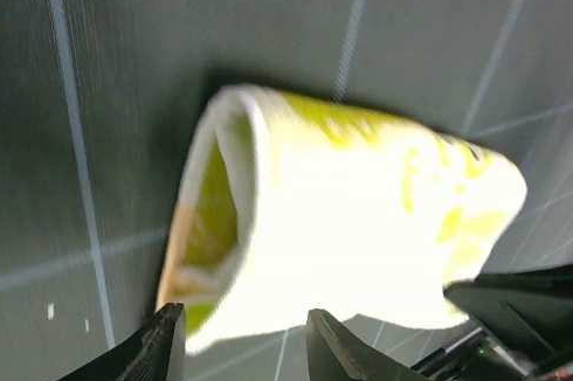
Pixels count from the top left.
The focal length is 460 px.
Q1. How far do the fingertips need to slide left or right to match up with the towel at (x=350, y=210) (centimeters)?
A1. That's 4.2 cm right.

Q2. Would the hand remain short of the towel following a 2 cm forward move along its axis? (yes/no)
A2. yes

